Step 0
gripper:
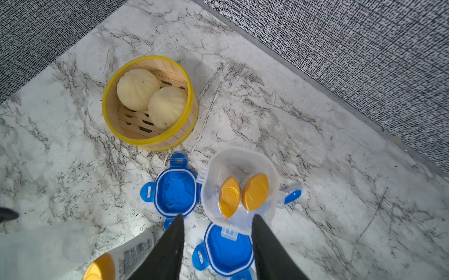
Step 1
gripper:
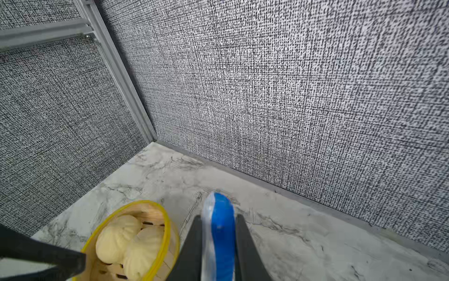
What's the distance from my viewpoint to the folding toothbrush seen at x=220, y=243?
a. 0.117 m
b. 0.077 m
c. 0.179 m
b
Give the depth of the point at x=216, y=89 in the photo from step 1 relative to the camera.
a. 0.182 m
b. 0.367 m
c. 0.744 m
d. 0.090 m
b
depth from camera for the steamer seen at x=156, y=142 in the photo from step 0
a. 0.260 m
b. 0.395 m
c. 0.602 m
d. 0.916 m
a
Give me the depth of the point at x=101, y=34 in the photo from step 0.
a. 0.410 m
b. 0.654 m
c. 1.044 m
a
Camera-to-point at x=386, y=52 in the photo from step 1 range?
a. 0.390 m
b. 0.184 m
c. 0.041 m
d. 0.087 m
b
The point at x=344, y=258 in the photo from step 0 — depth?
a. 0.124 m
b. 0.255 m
b
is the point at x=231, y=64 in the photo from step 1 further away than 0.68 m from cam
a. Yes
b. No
b
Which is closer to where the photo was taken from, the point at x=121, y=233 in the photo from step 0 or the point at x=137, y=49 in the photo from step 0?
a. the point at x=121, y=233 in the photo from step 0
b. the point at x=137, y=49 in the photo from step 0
a
